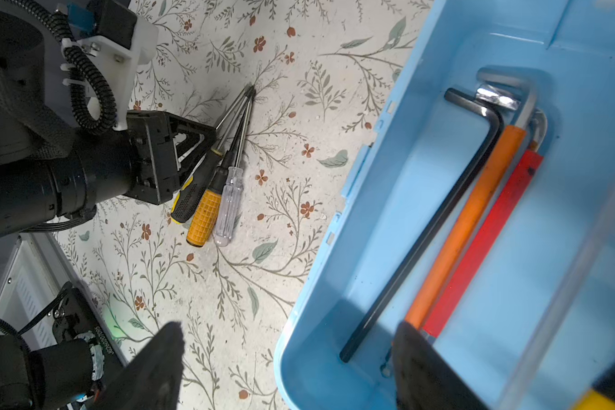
Q1. Sliding the matt black metal hex key @ x=433, y=220 straight sideways out of the frame, which way is the longer trip, right or left?
A1. Left.

Q2. If you slide a sheet of paper up over the printed photo from its bottom edge, which of the bright chromed hex key @ x=498, y=98 or the matt black metal hex key @ x=433, y=220 gets hidden first?
A2. The matt black metal hex key.

Q3. In Hebrew reading order, which of the matt black metal hex key @ x=433, y=220 or the bunched screwdrivers @ x=212, y=191 would be read last?
A3. The bunched screwdrivers.

Q4. Treated as a south-up map, would the bright chromed hex key @ x=498, y=98 lie to the south of the bunched screwdrivers @ x=212, y=191?
A4. Yes.

Q5. If the bright chromed hex key @ x=498, y=98 and the bunched screwdrivers @ x=212, y=191 are sorted by x with reverse=True, which ends up last, the bright chromed hex key @ x=498, y=98 or the bunched screwdrivers @ x=212, y=191?
A5. The bunched screwdrivers.

Q6. If only the left half of the picture were kept, would the part of the box @ x=481, y=18 be cropped out?
A6. Yes.

